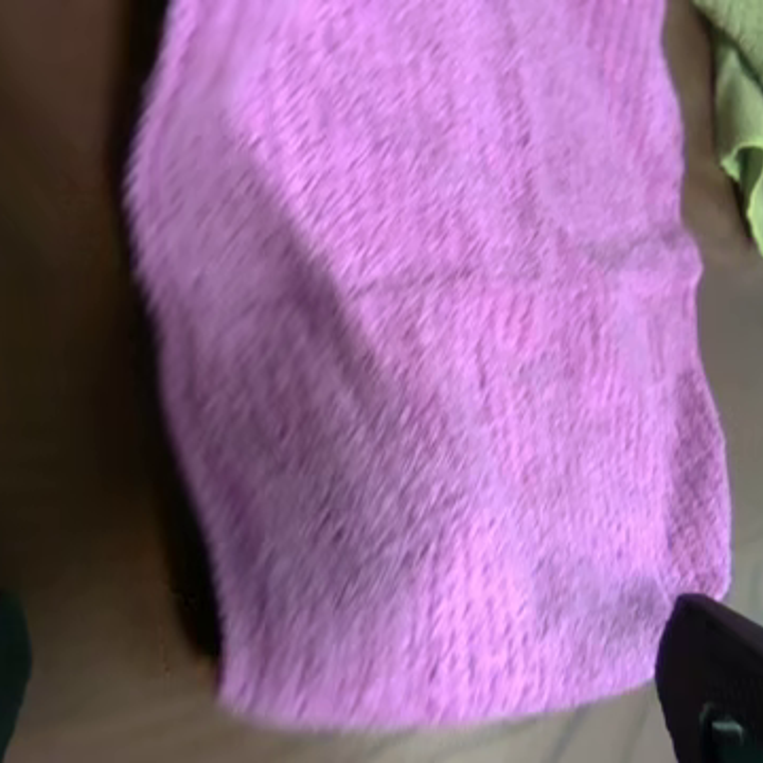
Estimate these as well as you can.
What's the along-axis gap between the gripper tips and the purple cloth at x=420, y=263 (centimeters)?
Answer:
approx. 9.9 centimeters
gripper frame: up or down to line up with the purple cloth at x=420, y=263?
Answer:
up
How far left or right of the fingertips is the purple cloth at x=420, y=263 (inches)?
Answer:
0.8 inches right
